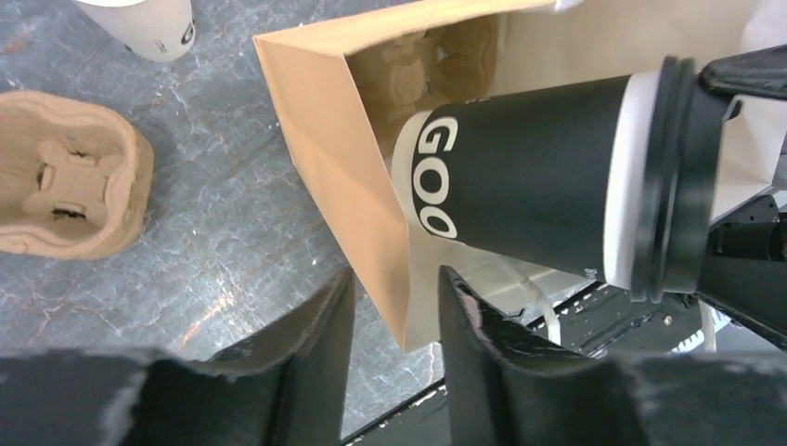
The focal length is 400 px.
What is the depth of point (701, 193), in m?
0.114
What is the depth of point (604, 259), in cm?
13.3
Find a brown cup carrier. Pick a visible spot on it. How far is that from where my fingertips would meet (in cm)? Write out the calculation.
Where the fingertips would meet: at (394, 274), depth ≈ 14.9 cm
Brown cup carrier: at (74, 152), depth ≈ 30.0 cm
Ahead = object depth - fingertip depth = 30.0 - 14.9 = 15.1 cm
Right of the fingertips ≈ -24.4 cm
Down from the fingertips ≈ -7.3 cm
Distance = √(ahead² + right² + down²) = √(15.1² + (-24.4)² + (-7.3)²) = 29.6 cm
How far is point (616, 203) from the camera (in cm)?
12.3
